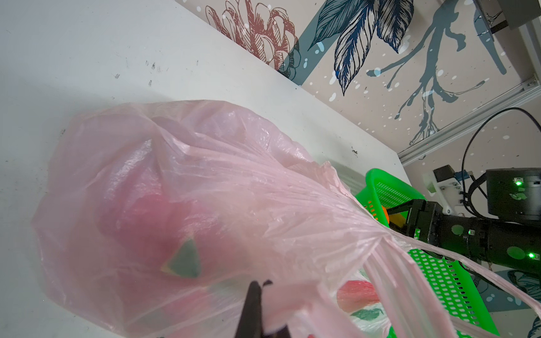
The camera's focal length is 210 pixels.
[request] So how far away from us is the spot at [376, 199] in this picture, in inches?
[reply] The camera is 14 inches from the spot at [376, 199].
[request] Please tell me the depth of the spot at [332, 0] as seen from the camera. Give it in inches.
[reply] The spot at [332, 0] sits about 19 inches away.
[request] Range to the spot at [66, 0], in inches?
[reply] It's about 11 inches away.
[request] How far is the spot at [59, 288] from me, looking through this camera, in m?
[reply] I'd say 0.16 metres.
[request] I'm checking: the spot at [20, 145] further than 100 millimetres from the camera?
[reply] yes
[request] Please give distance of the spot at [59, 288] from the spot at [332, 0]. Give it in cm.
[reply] That's roughly 63 centimetres.
